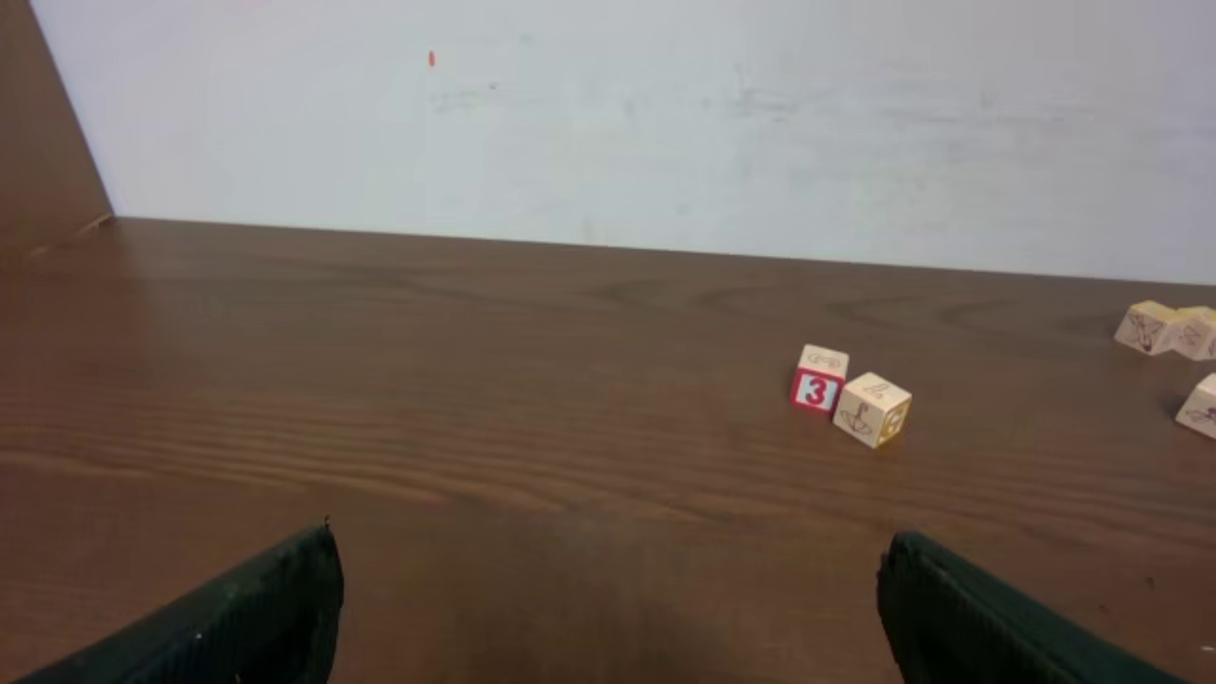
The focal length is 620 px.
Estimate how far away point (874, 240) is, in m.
0.594
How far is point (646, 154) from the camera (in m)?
0.570
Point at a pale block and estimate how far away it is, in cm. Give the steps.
Pixel: (1146, 331)
Endpoints: (1138, 351), (1161, 305)
Span in pixels = √((1161 − 1138)² + (351 − 305)²) = 51 px
Actual span ≈ 3.8 cm
Distance = focal length × actual span / span in pixels = 620 × 3.8 / 51 = 46.2 cm
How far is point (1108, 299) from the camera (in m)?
0.559
